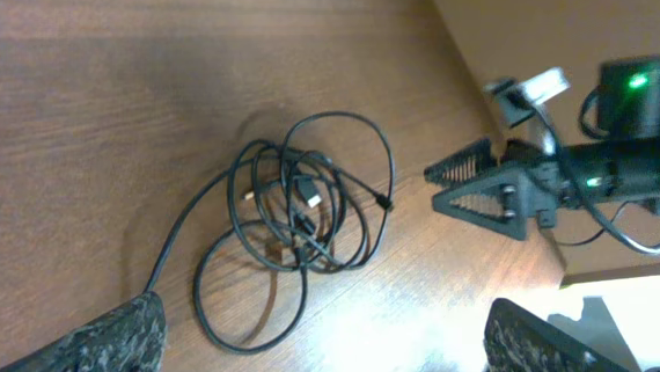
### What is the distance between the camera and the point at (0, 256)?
0.259 m

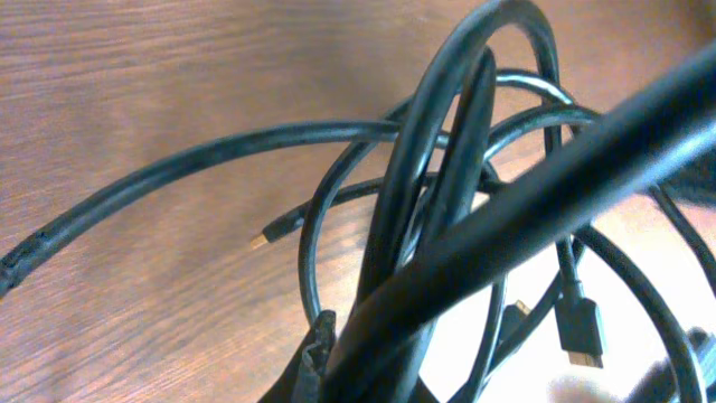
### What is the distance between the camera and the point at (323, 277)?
0.270 m

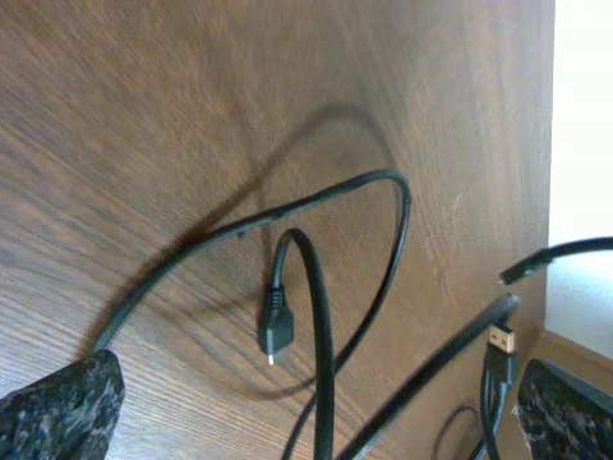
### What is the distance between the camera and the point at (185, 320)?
0.203 m

